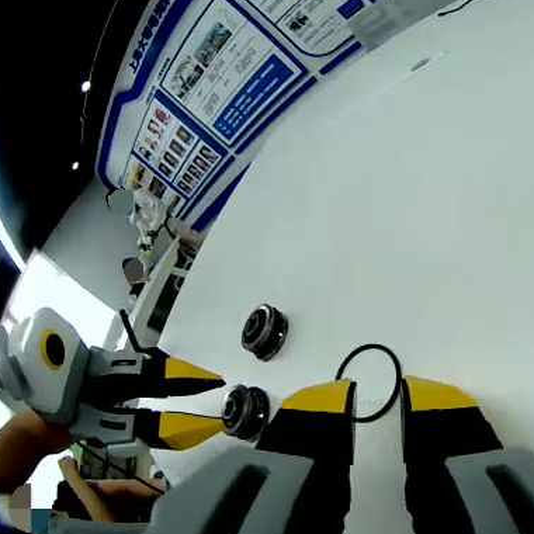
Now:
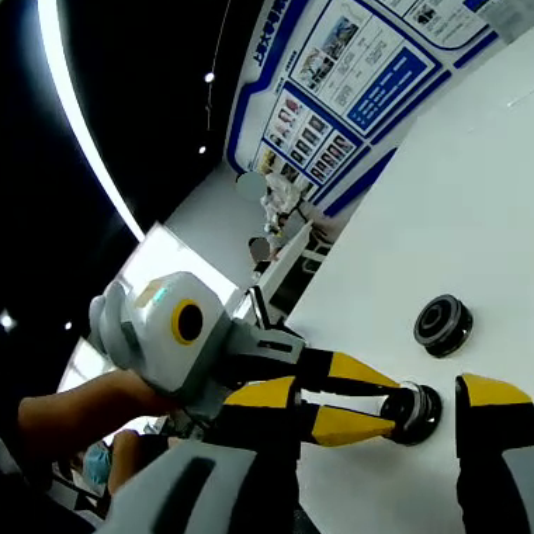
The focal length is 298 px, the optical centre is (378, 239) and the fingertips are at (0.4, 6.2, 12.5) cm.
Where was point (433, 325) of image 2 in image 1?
[253, 332]
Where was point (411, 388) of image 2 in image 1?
[239, 389]
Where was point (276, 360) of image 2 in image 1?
[132, 373]
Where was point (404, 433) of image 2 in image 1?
[239, 428]
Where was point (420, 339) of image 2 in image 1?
[246, 345]
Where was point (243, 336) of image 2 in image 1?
[99, 358]
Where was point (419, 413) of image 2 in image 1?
[248, 410]
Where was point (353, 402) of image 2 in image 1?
[188, 405]
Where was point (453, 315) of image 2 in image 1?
[267, 321]
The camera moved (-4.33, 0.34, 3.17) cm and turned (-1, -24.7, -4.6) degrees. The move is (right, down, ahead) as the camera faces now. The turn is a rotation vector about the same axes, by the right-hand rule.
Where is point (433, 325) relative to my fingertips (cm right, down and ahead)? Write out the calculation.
In image 1: (253, 332)
Lens distortion: too large to triangulate
Estimated depth ≈ 19.6 cm
Right of the camera ≈ 3.8 cm
Down from the camera ≈ 5.9 cm
From the fingertips = (right, down, depth) - fingertips = (3.8, 5.9, 19.6) - (0.4, 6.2, 12.5) = (3.4, -0.3, 7.1) cm
Between the fingers? no
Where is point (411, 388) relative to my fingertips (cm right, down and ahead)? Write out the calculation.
In image 1: (239, 389)
Lens distortion: too large to triangulate
Estimated depth ≈ 17.1 cm
Right of the camera ≈ 2.1 cm
Down from the camera ≈ 9.4 cm
From the fingertips = (right, down, depth) - fingertips = (2.1, 9.4, 17.1) - (0.4, 6.2, 12.5) = (1.7, 3.2, 4.6) cm
Between the fingers? no
